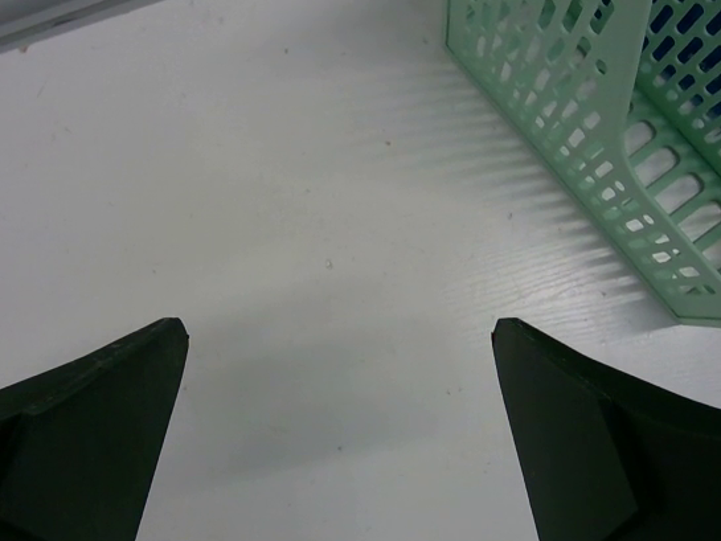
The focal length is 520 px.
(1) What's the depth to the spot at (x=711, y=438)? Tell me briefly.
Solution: From the viewpoint of this photo, the spot at (x=711, y=438) is 2.4 inches away.
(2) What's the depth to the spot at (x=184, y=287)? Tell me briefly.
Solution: From the viewpoint of this photo, the spot at (x=184, y=287) is 15.3 inches away.
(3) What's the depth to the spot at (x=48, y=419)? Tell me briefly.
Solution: From the viewpoint of this photo, the spot at (x=48, y=419) is 3.3 inches away.
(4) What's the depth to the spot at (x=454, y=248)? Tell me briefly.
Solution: From the viewpoint of this photo, the spot at (x=454, y=248) is 14.2 inches away.
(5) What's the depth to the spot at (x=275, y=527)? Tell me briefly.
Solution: From the viewpoint of this photo, the spot at (x=275, y=527) is 14.4 inches away.
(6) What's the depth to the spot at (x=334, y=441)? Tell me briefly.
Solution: From the viewpoint of this photo, the spot at (x=334, y=441) is 14.3 inches away.
